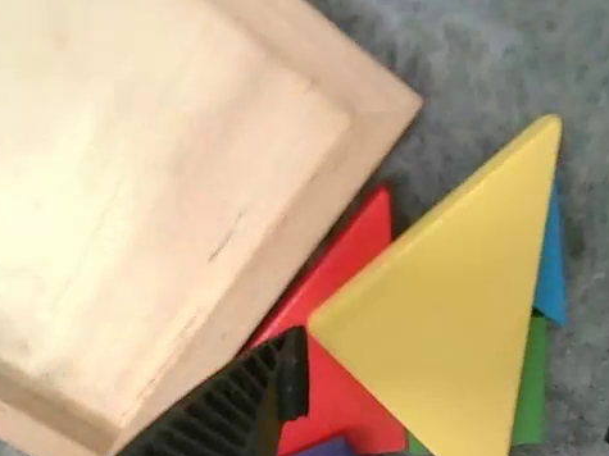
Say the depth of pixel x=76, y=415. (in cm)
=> I'd estimate 14.9 cm.
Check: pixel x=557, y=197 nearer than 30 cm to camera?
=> yes
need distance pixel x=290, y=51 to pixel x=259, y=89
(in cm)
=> I'd say 1.3 cm.
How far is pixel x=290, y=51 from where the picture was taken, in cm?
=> Approximately 12.2 cm.
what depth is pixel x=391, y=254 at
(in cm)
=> 12.6 cm or so.
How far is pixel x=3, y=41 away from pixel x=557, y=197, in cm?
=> Somewhere around 12.5 cm.
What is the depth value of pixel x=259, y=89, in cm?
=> Somewhere near 13.1 cm.
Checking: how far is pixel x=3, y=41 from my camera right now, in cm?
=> Around 12.8 cm.
